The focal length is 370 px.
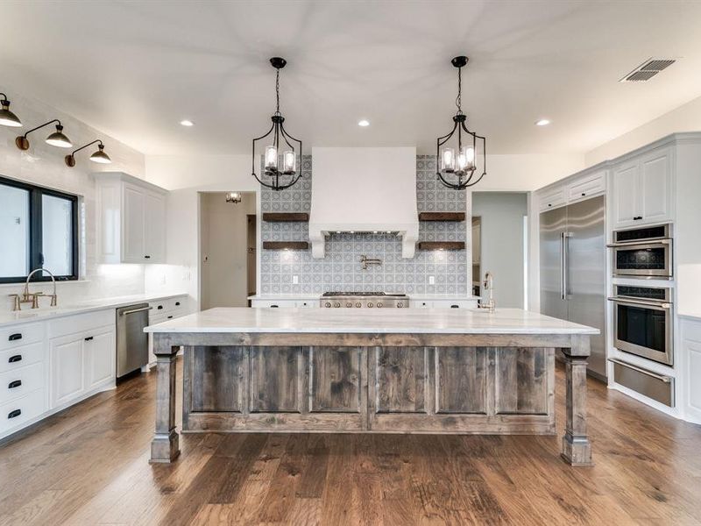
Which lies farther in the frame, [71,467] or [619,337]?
[619,337]

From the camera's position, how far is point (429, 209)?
17.9 feet

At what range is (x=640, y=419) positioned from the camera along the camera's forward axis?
3.04 metres

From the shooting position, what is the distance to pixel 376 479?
2.19 metres

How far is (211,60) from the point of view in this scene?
2982 millimetres

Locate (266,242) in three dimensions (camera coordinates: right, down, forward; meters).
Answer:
(-1.20, -0.29, 5.39)

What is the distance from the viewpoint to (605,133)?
4.56m

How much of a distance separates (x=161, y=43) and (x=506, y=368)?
11.3 feet

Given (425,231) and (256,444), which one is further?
(425,231)

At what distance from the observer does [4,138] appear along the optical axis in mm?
3402

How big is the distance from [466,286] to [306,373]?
11.2ft

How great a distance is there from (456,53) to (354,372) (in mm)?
2511

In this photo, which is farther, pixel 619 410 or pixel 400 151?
pixel 400 151

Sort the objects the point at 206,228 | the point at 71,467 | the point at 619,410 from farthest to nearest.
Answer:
the point at 206,228 > the point at 619,410 > the point at 71,467

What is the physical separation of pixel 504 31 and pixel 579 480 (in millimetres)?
2910

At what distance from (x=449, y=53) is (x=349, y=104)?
3.98ft

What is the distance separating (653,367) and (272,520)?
11.3 ft

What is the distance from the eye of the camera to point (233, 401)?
2767 mm

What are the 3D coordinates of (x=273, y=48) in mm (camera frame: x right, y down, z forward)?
(-570, -1599, 2808)

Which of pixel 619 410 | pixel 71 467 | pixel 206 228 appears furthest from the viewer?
pixel 206 228

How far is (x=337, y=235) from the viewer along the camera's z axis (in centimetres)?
545

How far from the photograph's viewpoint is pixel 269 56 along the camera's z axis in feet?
9.56

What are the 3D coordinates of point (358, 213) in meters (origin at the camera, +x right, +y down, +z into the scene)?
(0.11, -0.65, 4.94)
